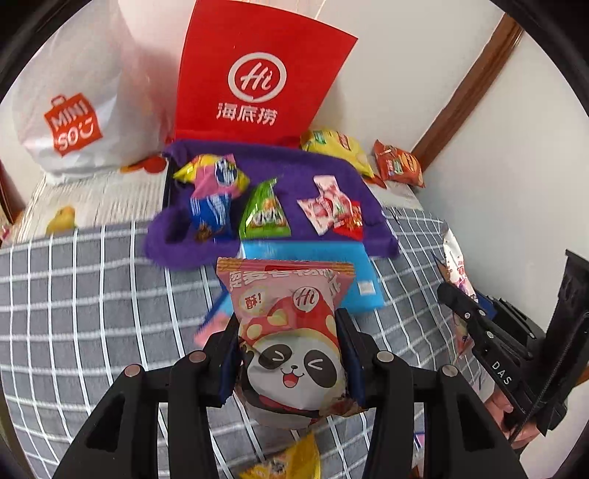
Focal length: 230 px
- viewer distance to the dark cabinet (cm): Not in view.
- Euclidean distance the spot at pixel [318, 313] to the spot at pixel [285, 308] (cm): 1.4
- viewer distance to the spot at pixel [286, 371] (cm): 7.6
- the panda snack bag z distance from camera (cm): 8.5
